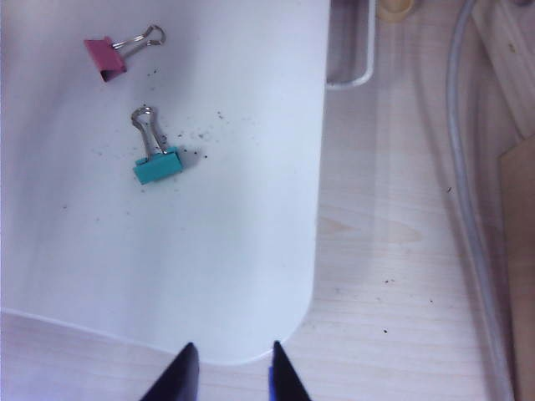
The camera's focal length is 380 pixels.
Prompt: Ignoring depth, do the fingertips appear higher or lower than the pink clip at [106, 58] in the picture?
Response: lower

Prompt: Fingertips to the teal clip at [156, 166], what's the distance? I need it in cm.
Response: 14.6 cm

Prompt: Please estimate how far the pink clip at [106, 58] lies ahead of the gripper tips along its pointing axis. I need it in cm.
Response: 18.6 cm

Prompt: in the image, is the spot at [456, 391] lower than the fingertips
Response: yes

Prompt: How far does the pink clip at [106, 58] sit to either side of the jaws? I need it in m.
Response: 0.099 m to the left

